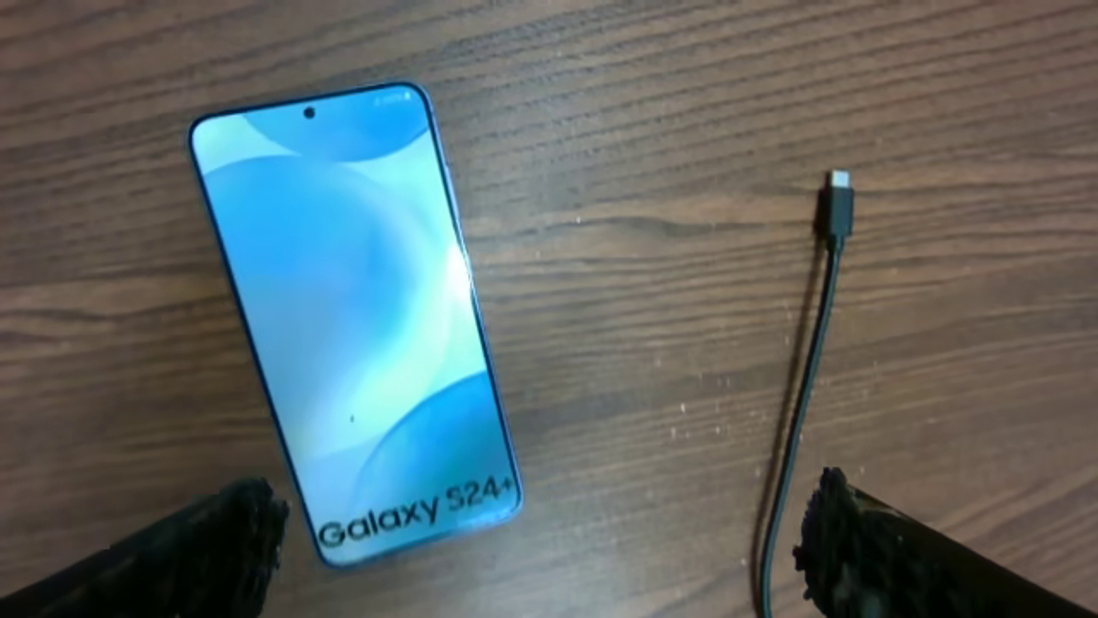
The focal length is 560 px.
### How big is the phone at column 321, row 170 along its longest side, in cm?
15.4 centimeters

### Set the gripper width for the phone at column 321, row 170: how wide is it, in cm?
7.3 centimeters

### Report the depth value at the phone at column 321, row 170. (Unit: cm)
17.5 centimeters

